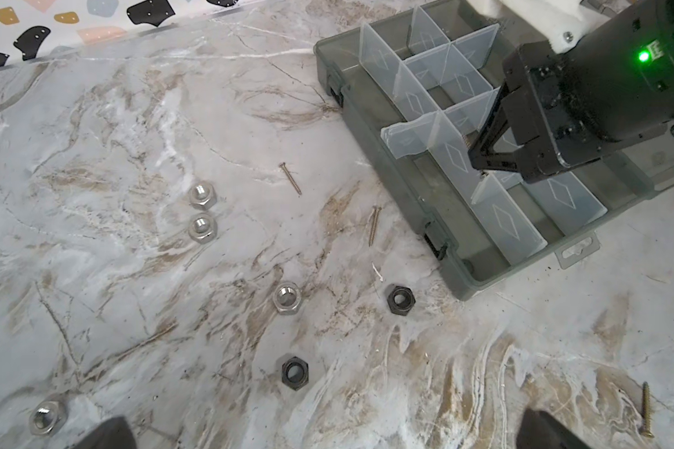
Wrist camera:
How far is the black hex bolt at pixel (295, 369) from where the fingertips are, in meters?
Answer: About 0.231 meters.
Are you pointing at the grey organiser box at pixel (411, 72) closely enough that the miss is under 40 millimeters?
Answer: No.
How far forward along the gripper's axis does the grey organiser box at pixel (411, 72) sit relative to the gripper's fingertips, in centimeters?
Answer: I'd say 35.0 centimeters.
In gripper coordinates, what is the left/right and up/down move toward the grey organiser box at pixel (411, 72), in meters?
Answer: The gripper should go 0.088 meters right and 0.034 meters up.
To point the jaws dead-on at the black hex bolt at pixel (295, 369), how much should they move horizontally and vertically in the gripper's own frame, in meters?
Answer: In the gripper's own frame, pointing the fingers straight at the black hex bolt at pixel (295, 369) calls for a shift of 0.024 meters left and 0.155 meters down.
